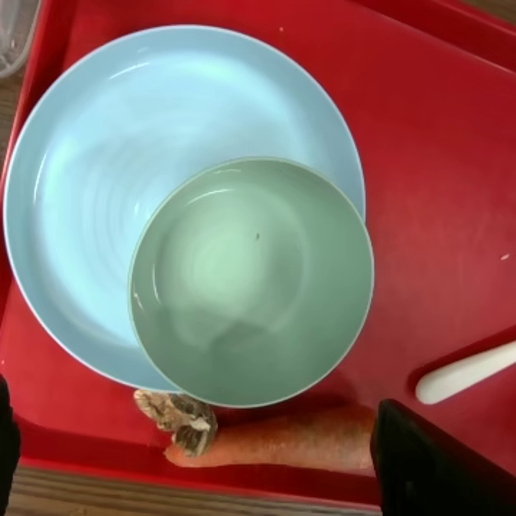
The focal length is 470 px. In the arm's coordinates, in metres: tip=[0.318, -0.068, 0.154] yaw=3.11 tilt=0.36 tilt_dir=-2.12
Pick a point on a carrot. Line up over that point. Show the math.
Carrot: pixel (320, 439)
Going straight down, the gripper lands at: (143, 288)
Offset right in the picture ≈ 0.101 m
Offset up in the picture ≈ -0.093 m
Picture right, in the arm's axes = (cos(yaw), sin(yaw)) = (cos(3.11), sin(3.11)) = (-1.000, 0.032)
Picture up, in the arm's axes = (-sin(yaw), cos(yaw)) = (-0.032, -1.000)
Move = offset right · picture right + offset up · picture up = 0.101 · (-1.000, 0.032) + (-0.093) · (-0.032, -1.000) = (-0.098, 0.096) m
Goal = tip + move = (0.318, -0.068) + (-0.098, 0.096) = (0.220, 0.028) m
Distance to move = √((-0.098)² + 0.096²) = 0.137 m
Lined up already (within 0.02 m)? 0.137 ≥ 0.02, so no
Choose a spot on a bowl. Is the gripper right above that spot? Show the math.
Bowl: pixel (250, 284)
Going straight down, the gripper lands at: (143, 288)
Offset right in the picture ≈ 0.062 m
Offset up in the picture ≈ -0.005 m
Picture right, in the arm's axes = (cos(yaw), sin(yaw)) = (cos(3.11), sin(3.11)) = (-1.000, 0.032)
Picture up, in the arm's axes = (-sin(yaw), cos(yaw)) = (-0.032, -1.000)
Move = offset right · picture right + offset up · picture up = 0.062 · (-1.000, 0.032) + (-0.005) · (-0.032, -1.000) = (-0.062, 0.007) m
Goal = tip + move = (0.318, -0.068) + (-0.062, 0.007) = (0.256, -0.061) m
Distance to move = √((-0.062)² + 0.007²) = 0.062 m
Lined up (within 0.02 m)? 0.062 ≥ 0.02, so no
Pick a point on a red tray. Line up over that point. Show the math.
Red tray: pixel (499, 128)
Going straight down, the gripper lands at: (143, 288)
Offset right in the picture ≈ 0.217 m
Offset up in the picture ≈ 0.087 m
Picture right, in the arm's axes = (cos(yaw), sin(yaw)) = (cos(3.11), sin(3.11)) = (-1.000, 0.032)
Picture up, in the arm's axes = (-sin(yaw), cos(yaw)) = (-0.032, -1.000)
Move = offset right · picture right + offset up · picture up = 0.217 · (-1.000, 0.032) + 0.087 · (-0.032, -1.000) = (-0.220, -0.080) m
Goal = tip + move = (0.318, -0.068) + (-0.220, -0.080) = (0.098, -0.148) m
Distance to move = √((-0.220)² + (-0.080)²) = 0.234 m
Lined up already (within 0.02 m)? 0.234 ≥ 0.02, so no
